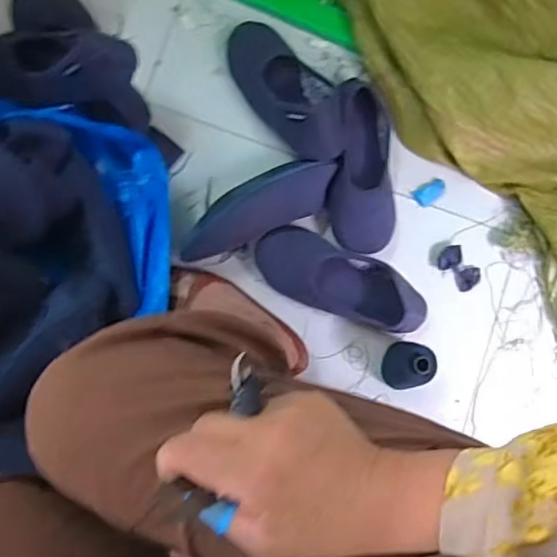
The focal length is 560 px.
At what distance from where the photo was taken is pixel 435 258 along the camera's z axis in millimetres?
853

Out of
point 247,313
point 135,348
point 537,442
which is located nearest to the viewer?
point 537,442

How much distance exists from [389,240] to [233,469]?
0.63m

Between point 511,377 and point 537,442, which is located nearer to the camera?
point 537,442

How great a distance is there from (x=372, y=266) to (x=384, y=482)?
550mm

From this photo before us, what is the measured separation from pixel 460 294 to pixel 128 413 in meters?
0.63

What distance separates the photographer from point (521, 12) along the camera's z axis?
0.77m

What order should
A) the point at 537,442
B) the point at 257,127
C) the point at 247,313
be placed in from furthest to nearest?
the point at 257,127 > the point at 247,313 > the point at 537,442

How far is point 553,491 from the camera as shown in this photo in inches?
10.49

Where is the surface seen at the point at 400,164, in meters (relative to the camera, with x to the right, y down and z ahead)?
(0.186, -0.171, 0.859)

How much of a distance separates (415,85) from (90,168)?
0.47m

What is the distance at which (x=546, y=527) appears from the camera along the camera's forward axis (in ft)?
0.85

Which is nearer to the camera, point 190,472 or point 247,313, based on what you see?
point 190,472

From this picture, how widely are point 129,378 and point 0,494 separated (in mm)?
109

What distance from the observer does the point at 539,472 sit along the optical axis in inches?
10.92

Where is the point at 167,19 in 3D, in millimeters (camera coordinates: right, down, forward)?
(-162, -383, 890)

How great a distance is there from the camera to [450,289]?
0.84 metres

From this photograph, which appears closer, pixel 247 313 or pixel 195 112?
pixel 247 313

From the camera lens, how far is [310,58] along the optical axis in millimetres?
903

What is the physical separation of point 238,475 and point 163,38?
0.77 m

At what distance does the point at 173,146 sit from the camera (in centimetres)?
87.4

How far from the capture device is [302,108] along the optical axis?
77.3cm

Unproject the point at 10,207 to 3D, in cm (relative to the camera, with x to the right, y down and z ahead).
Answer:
(-29.6, -7.6, 65.7)
